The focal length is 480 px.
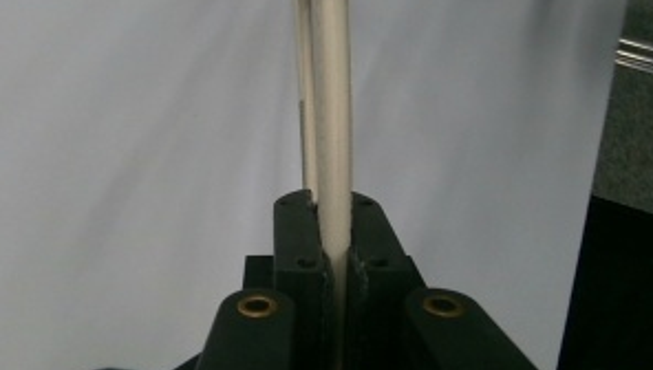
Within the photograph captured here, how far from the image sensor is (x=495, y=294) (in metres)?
0.209

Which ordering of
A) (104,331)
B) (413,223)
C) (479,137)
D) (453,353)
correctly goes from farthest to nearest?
(479,137), (413,223), (104,331), (453,353)

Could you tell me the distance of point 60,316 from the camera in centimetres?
19.4

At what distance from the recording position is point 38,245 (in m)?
0.209

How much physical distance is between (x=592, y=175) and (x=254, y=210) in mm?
160

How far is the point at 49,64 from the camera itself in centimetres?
26.2

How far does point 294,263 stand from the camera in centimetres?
8.0

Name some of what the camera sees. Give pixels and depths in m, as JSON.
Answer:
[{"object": "cream bar", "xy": [334, 104], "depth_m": 0.076}]

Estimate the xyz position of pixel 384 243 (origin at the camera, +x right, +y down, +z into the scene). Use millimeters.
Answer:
(10, 10, 86)

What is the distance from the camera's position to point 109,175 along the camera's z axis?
229mm

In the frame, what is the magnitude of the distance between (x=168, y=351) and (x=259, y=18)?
19.4cm

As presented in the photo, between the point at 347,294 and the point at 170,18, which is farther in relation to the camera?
the point at 170,18

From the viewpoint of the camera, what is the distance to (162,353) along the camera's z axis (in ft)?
0.621

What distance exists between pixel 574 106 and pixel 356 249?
0.218m

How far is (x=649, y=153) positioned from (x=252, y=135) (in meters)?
1.052

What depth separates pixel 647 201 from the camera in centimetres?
98.4

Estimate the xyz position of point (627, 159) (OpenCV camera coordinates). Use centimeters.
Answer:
(60.1, -4.9, 103.1)

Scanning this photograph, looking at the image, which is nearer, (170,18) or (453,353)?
(453,353)
